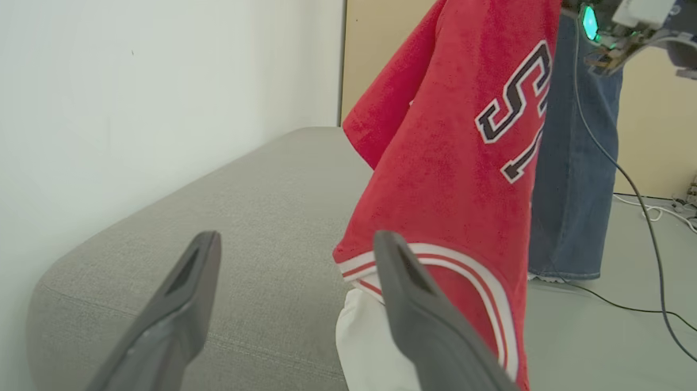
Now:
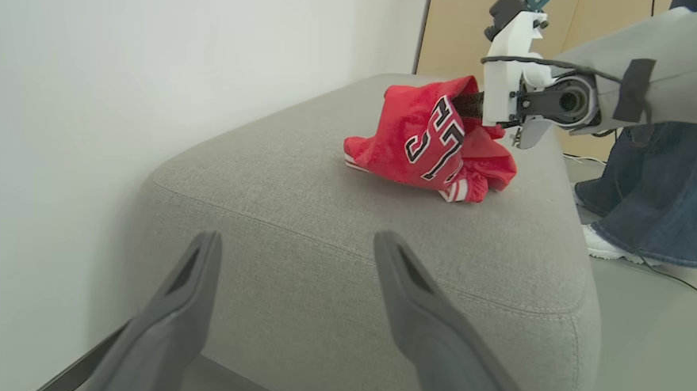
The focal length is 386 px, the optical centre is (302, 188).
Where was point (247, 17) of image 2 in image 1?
[141, 103]
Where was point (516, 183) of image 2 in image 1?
hidden
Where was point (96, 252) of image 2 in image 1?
out of view
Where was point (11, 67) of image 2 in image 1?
out of view
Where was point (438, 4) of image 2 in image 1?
[349, 54]
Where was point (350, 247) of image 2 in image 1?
[223, 336]
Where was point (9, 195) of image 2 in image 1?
out of view
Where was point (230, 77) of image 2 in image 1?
[129, 161]
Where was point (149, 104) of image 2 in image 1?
[39, 203]
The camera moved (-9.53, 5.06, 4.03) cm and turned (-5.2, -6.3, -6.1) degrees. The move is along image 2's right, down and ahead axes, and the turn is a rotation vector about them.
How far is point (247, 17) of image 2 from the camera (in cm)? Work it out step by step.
Same point in image 1: (141, 103)
Lens distortion: small
With the camera's turn undone = (141, 103) rotated by (5.2, 6.3, 6.1) degrees = (197, 55)
Parallax in x = 197 - 247 = -50 px
Pixels from centre = 197 - 302 = -105 px
Depth = (focal length * move right - pixels from centre * move ahead) / parallax = (386 * (-9.53) - (-105) * 4.03) / (-50) = (-3678.58 - (-423.15)) / (-50) = -3255.43 / (-50) = 65.1 cm
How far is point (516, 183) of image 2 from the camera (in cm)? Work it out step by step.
Same point in image 1: hidden, so can't triangulate
Estimated depth ≈ 46.7 cm
